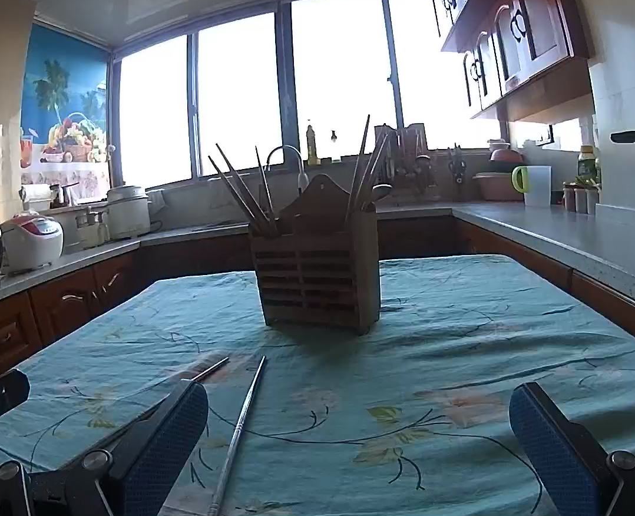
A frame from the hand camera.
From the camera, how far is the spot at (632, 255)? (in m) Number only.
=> 0.370
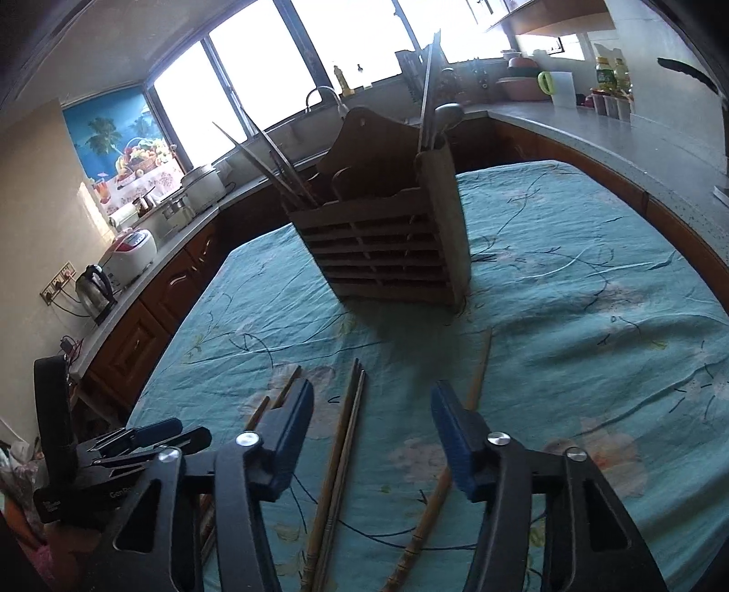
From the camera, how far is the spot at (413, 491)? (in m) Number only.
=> 0.146
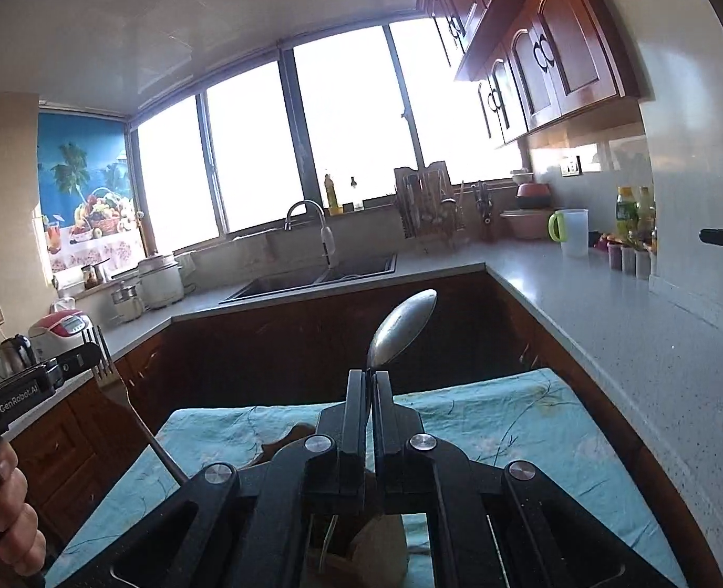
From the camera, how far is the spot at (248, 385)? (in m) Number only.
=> 1.409
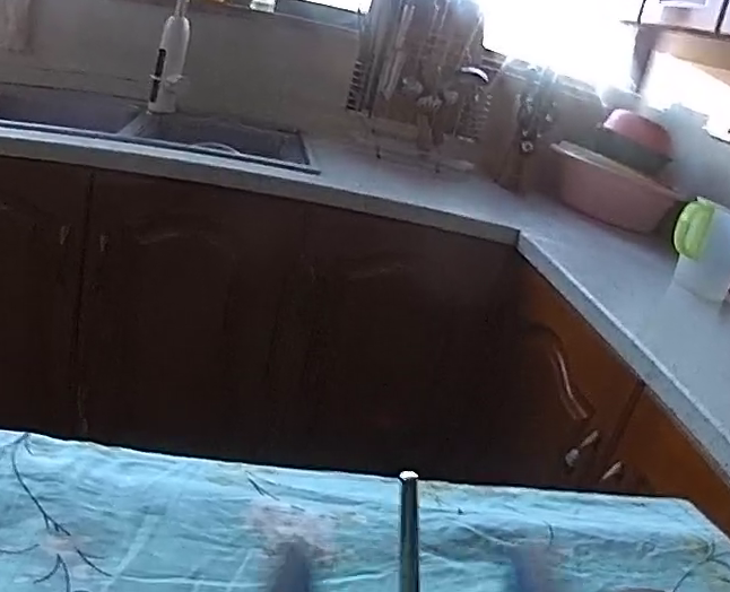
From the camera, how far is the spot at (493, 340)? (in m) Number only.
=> 1.188
